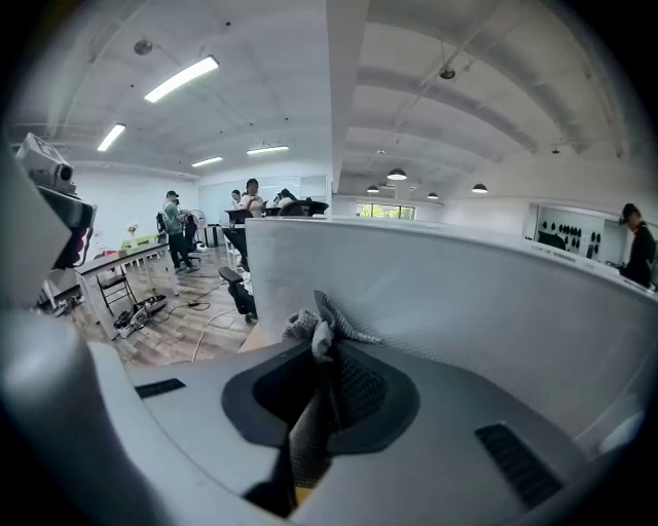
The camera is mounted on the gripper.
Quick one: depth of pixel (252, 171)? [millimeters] Pixel (252, 171) appears at a camera distance of 4669 millimeters.
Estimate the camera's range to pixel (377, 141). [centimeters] Pixel (377, 141) sits 368.9 centimeters from the camera.
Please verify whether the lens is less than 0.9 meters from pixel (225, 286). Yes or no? no
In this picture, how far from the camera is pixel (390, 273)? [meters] The estimated depth of pixel (390, 273) from the camera is 0.079 meters.
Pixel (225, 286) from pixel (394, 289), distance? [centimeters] The estimated distance from pixel (394, 289) to pixel (225, 286) is 268.9 centimeters.
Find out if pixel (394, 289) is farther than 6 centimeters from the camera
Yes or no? yes
